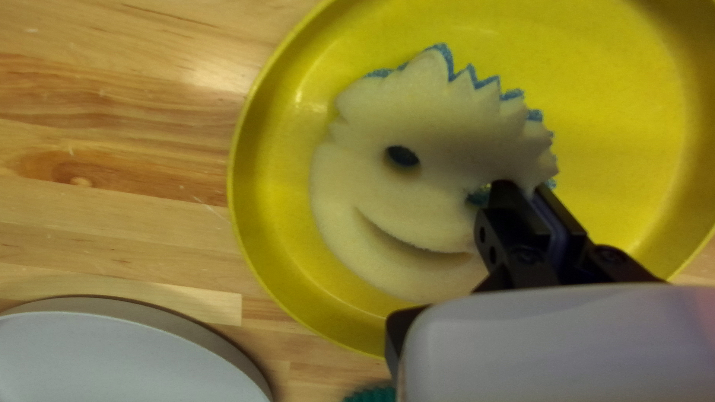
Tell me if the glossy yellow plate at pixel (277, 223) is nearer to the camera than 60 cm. Yes.
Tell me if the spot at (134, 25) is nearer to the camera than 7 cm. No.
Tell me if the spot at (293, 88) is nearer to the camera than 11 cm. No.
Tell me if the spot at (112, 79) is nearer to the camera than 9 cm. No.
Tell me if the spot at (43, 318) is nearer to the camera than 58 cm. Yes.
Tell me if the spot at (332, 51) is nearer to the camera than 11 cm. No.
